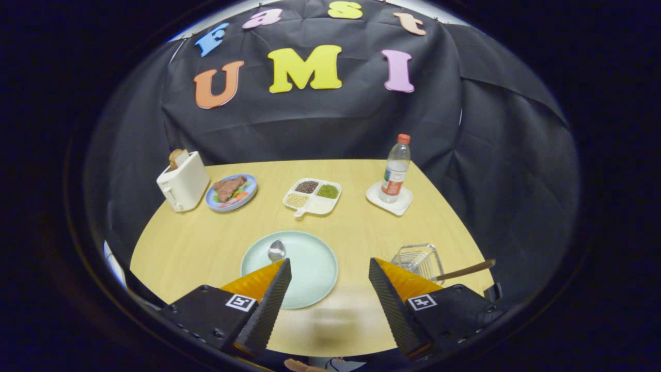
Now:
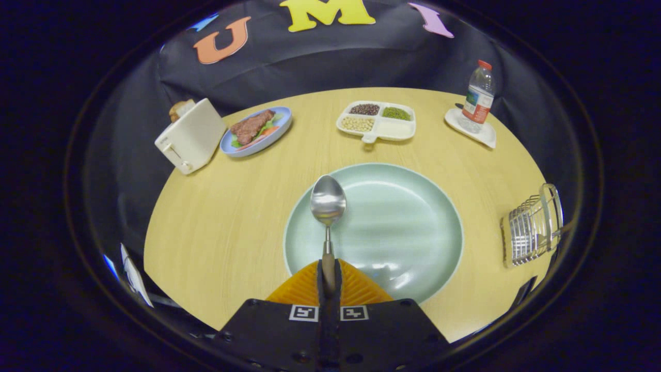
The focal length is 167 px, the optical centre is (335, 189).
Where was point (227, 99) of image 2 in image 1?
[213, 150]
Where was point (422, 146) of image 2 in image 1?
[336, 218]
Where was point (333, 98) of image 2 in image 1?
[291, 170]
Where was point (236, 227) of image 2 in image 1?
[214, 257]
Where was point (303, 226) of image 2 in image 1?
[251, 263]
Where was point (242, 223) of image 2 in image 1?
[218, 255]
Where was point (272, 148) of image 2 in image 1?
[240, 209]
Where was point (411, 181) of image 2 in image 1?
[314, 244]
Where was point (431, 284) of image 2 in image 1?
[315, 301]
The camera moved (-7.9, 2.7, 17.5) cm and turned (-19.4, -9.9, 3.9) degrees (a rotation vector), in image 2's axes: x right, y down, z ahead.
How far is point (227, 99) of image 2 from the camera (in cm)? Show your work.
Match in image 1: (213, 150)
Lens distortion: too large to triangulate
Depth by eye ≈ 55.0 cm
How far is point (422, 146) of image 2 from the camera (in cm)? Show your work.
Match in image 1: (336, 218)
Lens distortion: too large to triangulate
Depth by eye ≈ 27.4 cm
